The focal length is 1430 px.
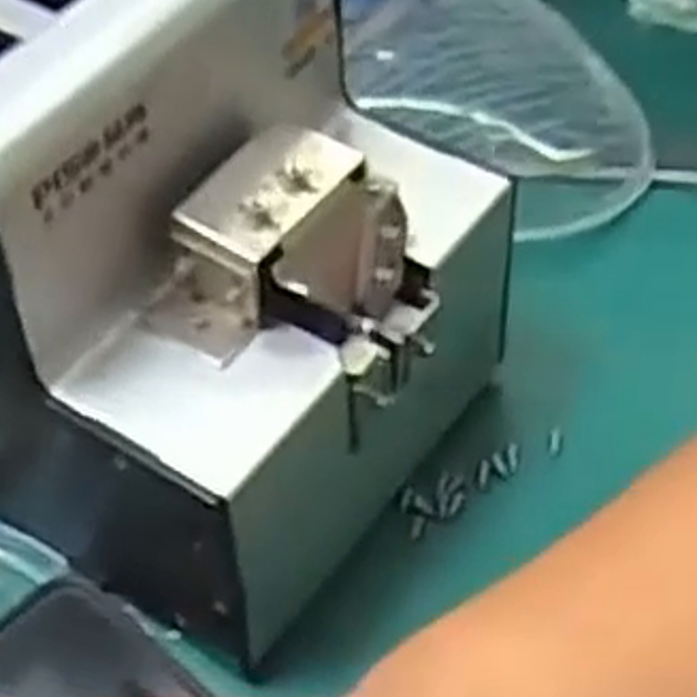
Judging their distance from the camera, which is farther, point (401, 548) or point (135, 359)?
point (401, 548)

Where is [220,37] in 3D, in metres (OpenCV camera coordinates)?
(-0.030, -0.073, 0.335)

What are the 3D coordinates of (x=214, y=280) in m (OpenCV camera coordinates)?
(-0.032, -0.016, 0.338)

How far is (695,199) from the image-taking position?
48.5 cm

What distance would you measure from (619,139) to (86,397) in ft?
0.77

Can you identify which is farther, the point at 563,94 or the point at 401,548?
the point at 563,94

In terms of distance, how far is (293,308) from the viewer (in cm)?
33.9

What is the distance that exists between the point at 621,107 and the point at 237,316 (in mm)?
203

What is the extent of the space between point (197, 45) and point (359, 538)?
143 millimetres

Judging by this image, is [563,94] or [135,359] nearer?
[135,359]

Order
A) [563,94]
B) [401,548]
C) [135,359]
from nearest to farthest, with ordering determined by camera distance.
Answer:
[135,359], [401,548], [563,94]

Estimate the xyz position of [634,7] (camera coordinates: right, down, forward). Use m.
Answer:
(0.111, -0.133, 0.554)

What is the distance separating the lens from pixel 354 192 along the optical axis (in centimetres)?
34.2

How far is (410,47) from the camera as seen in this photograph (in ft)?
1.63

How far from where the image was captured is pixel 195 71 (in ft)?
1.10

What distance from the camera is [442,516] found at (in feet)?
1.32

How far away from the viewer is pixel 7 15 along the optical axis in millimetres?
349

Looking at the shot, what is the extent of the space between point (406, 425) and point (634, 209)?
142 millimetres

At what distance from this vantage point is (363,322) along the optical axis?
349mm

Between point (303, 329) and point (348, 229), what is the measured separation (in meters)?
0.03

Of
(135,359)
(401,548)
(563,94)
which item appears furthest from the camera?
(563,94)

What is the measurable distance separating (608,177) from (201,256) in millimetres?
206

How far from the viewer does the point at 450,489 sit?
0.41 m
